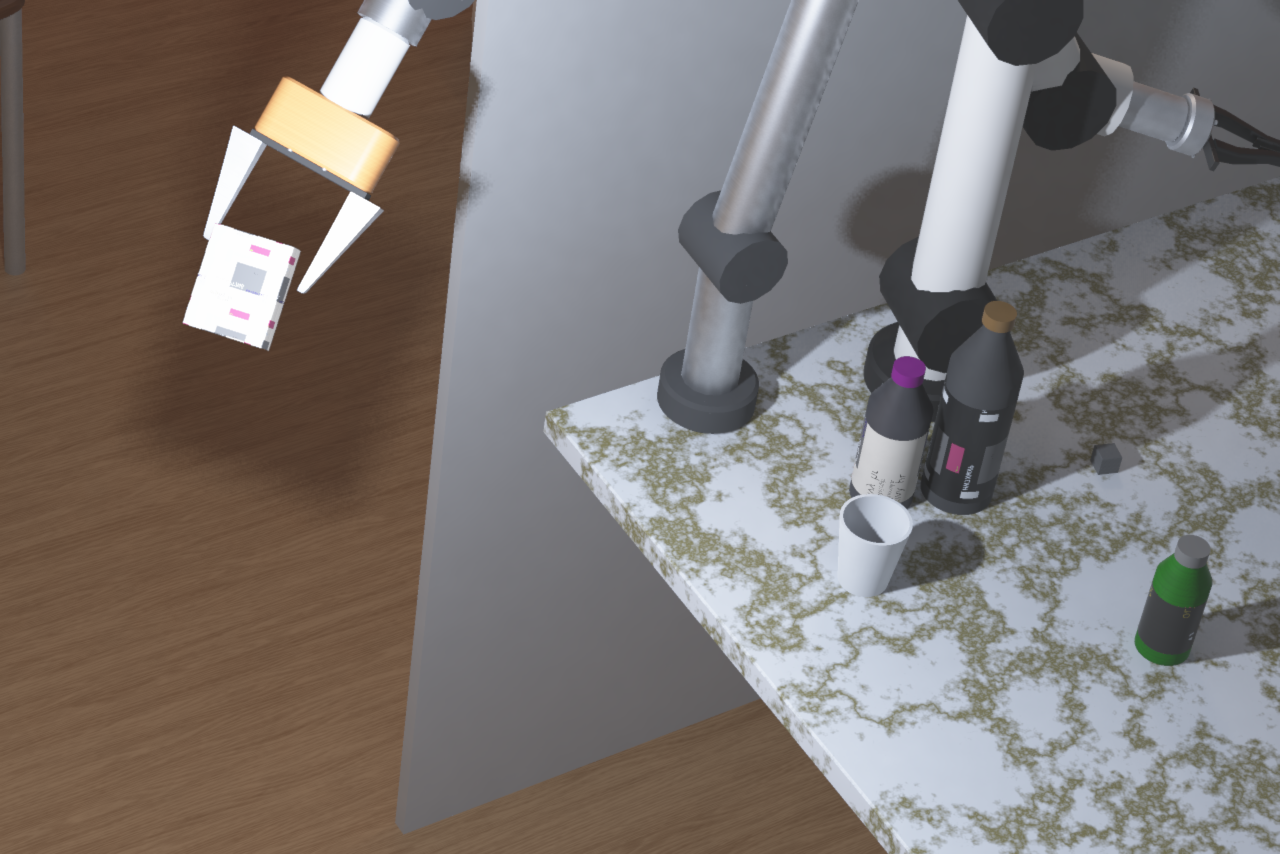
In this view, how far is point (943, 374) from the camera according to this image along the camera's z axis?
3.142m

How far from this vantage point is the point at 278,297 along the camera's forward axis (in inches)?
106.47

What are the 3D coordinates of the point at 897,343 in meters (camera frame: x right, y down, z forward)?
(0.252, -0.082, 3.157)

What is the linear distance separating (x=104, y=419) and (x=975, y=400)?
1.570 metres

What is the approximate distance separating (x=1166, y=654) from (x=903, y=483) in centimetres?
29.3

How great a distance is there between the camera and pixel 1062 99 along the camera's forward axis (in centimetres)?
301.1

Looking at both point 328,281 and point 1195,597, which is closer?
point 1195,597

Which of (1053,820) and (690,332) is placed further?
(690,332)

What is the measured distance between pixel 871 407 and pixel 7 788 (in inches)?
49.42

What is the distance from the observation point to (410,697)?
140.75 inches

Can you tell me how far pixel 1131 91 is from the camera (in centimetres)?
304.6

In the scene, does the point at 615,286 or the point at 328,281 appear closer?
the point at 615,286

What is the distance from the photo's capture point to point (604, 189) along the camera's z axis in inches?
125.55

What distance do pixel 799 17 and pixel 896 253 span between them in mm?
364

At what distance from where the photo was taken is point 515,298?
3.221 m

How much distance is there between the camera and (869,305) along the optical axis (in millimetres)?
3547

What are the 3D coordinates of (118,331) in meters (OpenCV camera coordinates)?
(-0.697, -0.128, 4.302)
